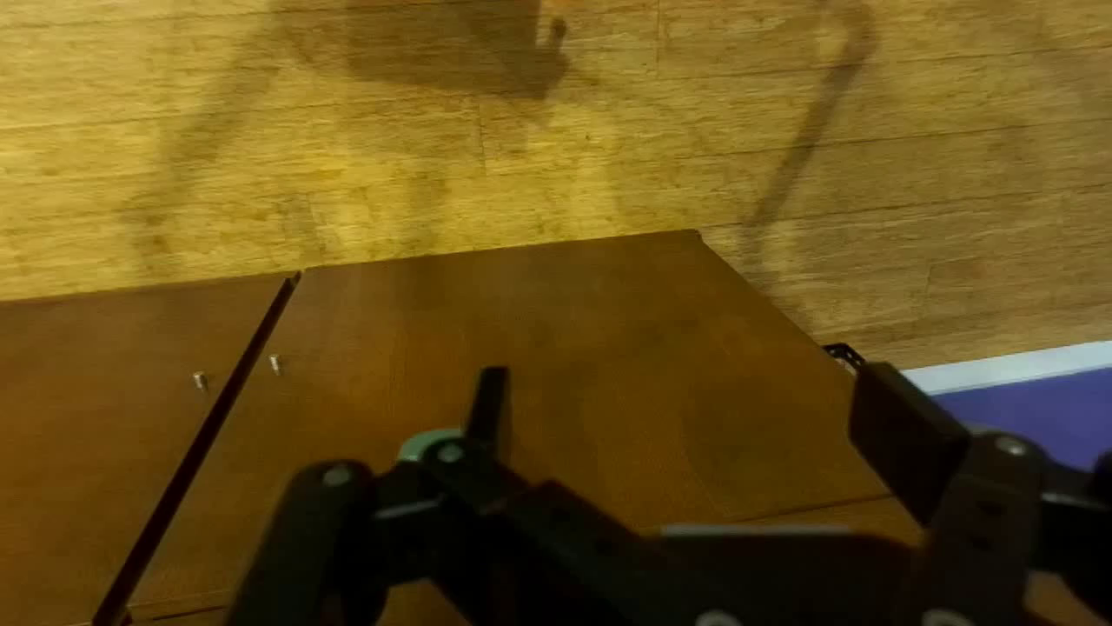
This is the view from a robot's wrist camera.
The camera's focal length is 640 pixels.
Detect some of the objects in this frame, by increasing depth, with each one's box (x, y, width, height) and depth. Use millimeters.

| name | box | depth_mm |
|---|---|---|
| brown wooden cabinet | [130, 232, 754, 388] | 754 |
| brown wooden cabinet | [0, 276, 285, 350] | 792 |

